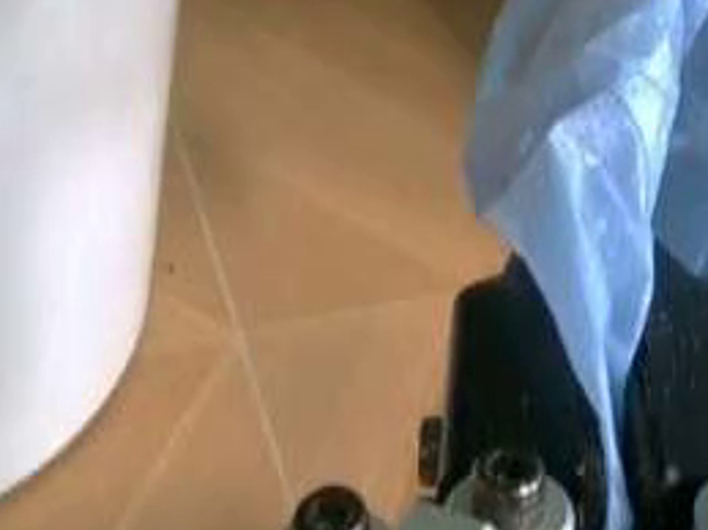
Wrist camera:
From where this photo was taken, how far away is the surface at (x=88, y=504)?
about 56.8cm
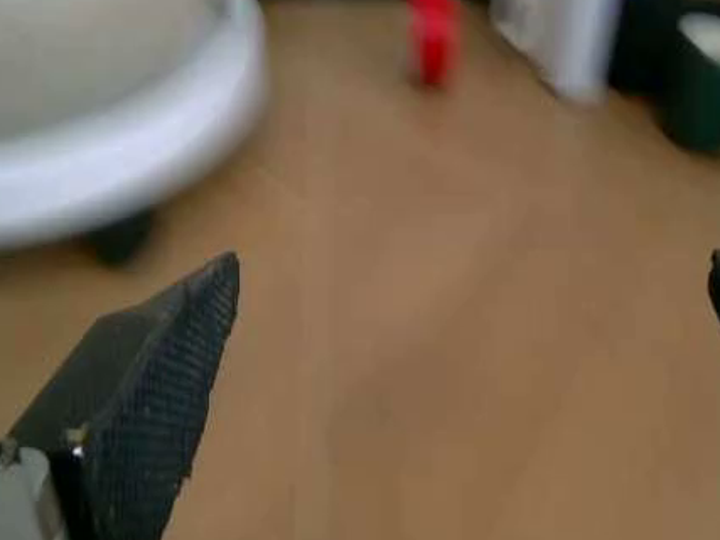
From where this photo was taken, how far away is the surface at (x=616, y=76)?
about 67.1cm
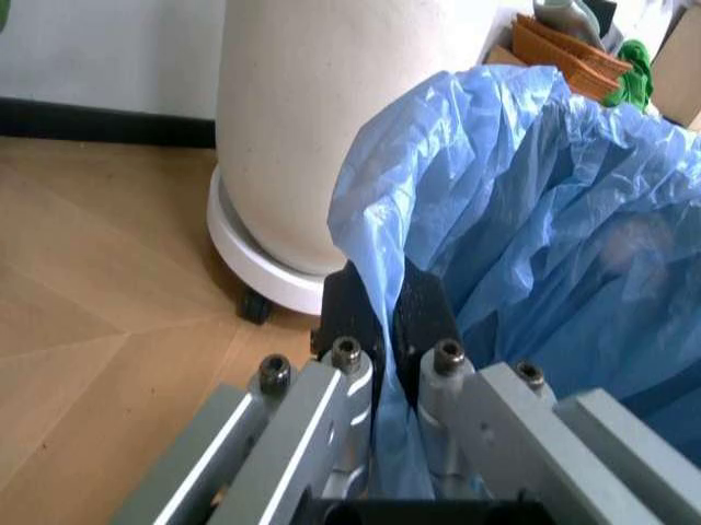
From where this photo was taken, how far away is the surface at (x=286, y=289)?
about 60.2cm
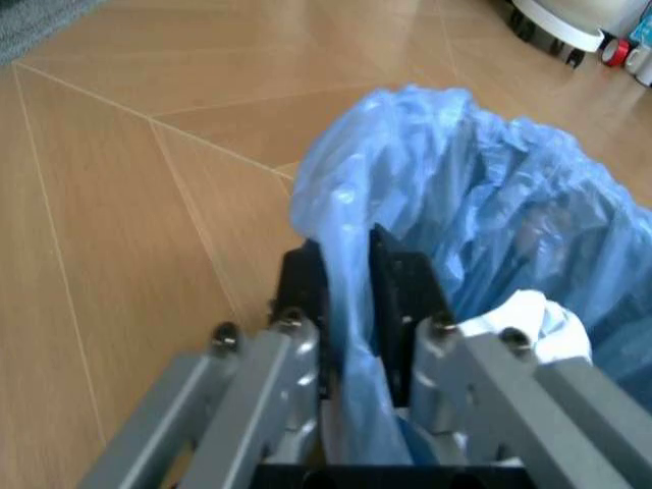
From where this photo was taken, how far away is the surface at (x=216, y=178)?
about 49.8cm
